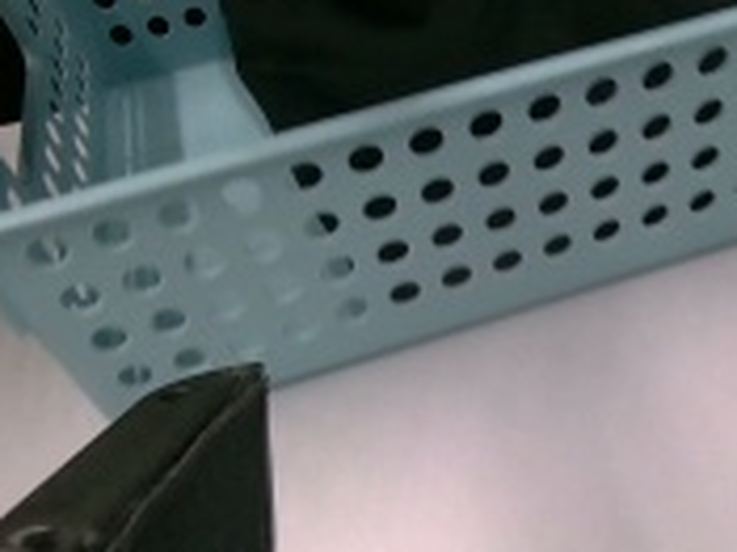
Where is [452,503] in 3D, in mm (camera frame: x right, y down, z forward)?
(22, 58, 231)

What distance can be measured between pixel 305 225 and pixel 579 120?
0.072m

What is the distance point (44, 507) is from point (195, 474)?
0.041ft

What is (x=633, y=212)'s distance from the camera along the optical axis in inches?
9.88

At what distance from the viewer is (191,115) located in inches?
15.13

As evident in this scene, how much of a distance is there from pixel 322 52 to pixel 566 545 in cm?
22.8

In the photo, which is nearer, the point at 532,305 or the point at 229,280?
the point at 229,280

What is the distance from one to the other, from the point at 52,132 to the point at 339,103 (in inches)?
3.84

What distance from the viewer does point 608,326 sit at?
26.0 centimetres

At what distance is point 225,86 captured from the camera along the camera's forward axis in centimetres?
39.4

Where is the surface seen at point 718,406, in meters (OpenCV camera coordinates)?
(0.093, 0.035, 0.231)

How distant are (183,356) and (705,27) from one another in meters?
0.158

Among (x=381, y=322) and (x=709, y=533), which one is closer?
(x=709, y=533)

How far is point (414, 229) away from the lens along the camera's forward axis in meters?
0.240

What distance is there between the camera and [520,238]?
24.9cm

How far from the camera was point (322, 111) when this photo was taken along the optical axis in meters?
0.354

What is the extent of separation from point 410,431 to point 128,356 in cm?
7.5

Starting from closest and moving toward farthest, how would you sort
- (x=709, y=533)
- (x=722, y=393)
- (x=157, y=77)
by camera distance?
(x=709, y=533), (x=722, y=393), (x=157, y=77)

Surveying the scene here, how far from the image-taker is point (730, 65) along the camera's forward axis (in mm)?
222

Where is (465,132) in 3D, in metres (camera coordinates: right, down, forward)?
(0.024, -0.034, 0.221)

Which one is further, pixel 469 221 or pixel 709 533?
pixel 469 221

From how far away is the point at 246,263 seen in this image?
0.236 meters

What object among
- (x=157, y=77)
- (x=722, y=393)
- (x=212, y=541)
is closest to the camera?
(x=212, y=541)
